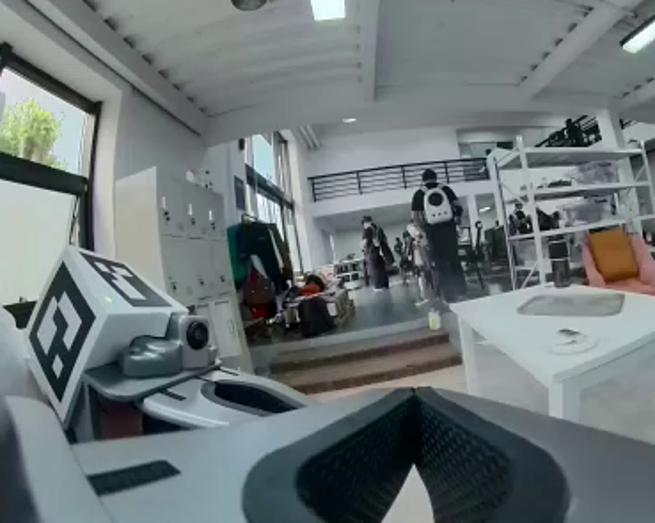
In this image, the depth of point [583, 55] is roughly 1.50 m.
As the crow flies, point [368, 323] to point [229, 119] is 2.84 m.
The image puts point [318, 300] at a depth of 3.04 m.
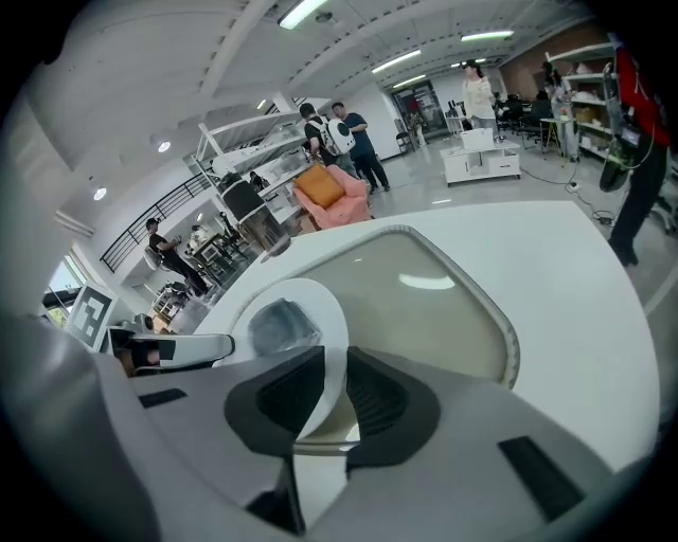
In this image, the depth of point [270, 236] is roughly 0.43 m.
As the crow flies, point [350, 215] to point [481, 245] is 1.46 m.
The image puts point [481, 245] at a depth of 0.15 m.
